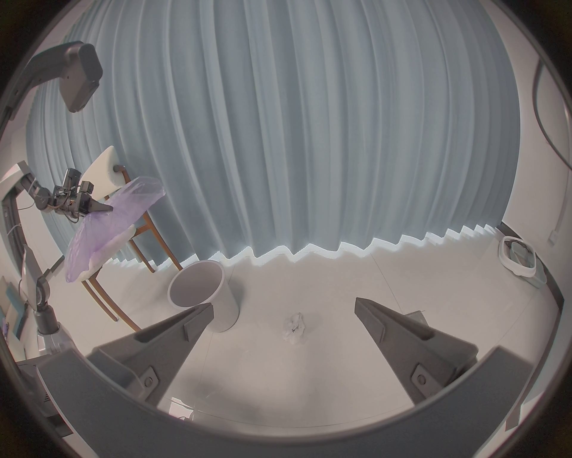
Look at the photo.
1. Of the surface at x=331, y=354 and the surface at x=339, y=231, which has the smaller depth?
The surface at x=331, y=354.
2. Work out how far the surface at x=355, y=193 is from the camera's viewpoint. Roughly is fine.
~694mm.
3. Of the two, the surface at x=218, y=240 and the surface at x=397, y=186, which one is farther back?
The surface at x=218, y=240.
4. Report the depth value at the surface at x=266, y=104. Roughly is fine.
~519mm.
5. The surface at x=355, y=193 to the surface at x=397, y=186, how far? Roughly is fine.
~235mm.
